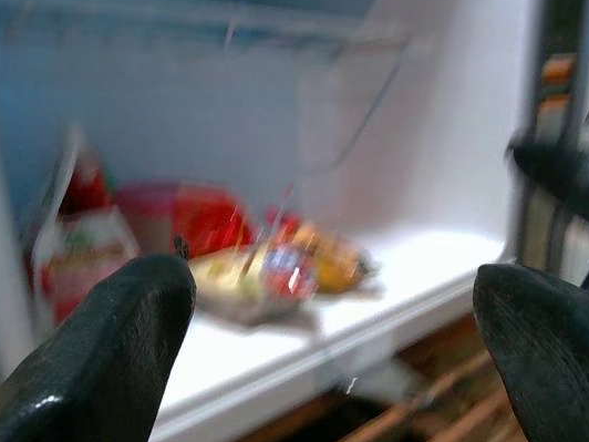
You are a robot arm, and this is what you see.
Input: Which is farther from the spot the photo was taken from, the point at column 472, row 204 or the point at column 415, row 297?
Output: the point at column 472, row 204
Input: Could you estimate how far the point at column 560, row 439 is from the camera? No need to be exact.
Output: 71 mm
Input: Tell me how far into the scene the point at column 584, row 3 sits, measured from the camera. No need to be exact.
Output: 314 mm
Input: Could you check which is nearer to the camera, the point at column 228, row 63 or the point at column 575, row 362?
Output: the point at column 575, row 362
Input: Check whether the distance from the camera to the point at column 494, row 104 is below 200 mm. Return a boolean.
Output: false
